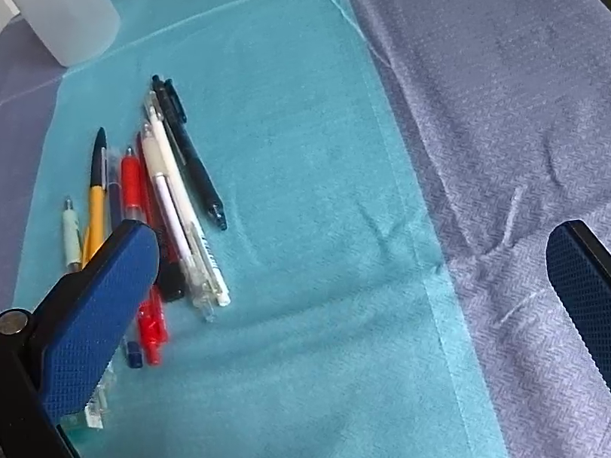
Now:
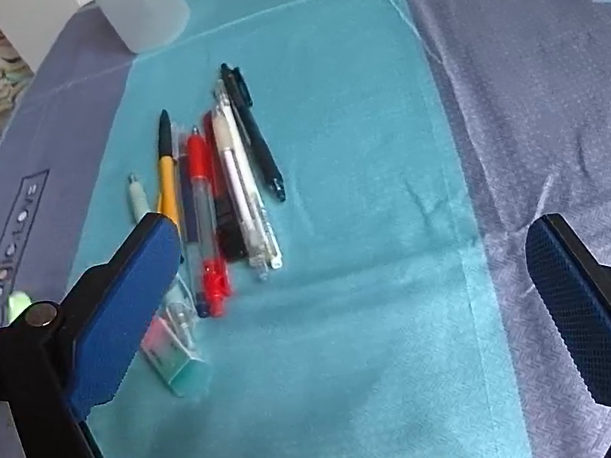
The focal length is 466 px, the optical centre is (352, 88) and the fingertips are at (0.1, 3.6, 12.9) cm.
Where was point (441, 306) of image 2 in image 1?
[407, 342]
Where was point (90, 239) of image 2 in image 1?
[26, 275]
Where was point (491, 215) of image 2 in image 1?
[455, 236]
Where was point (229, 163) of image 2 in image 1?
[162, 190]
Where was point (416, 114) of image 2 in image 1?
[364, 123]
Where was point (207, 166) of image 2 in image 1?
[140, 194]
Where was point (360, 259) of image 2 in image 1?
[313, 294]
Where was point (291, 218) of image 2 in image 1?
[235, 248]
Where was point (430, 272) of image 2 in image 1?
[392, 305]
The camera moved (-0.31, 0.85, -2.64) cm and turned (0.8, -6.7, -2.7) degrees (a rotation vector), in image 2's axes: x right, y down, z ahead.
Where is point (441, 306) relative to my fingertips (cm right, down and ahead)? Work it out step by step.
In image 1: (407, 342)
Lens distortion: too large to triangulate
Estimated depth ~ 18.3 cm
Right of the camera ~ 3.8 cm
Down from the camera ~ 9.4 cm
Offset = (right, down, depth) - fingertips = (3.8, 9.4, 18.3) - (0.1, 3.6, 12.9) = (3.7, 5.8, 5.4) cm
Between the fingers? no
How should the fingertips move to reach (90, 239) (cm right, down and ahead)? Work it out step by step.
In image 1: (26, 275)
Lens distortion: too large to triangulate
Estimated depth ~ 26.4 cm
Right of the camera ~ -17.6 cm
Down from the camera ~ 10.1 cm
Offset = (right, down, depth) - fingertips = (-17.6, 10.1, 26.4) - (0.1, 3.6, 12.9) = (-17.7, 6.5, 13.5) cm
Between the fingers? no
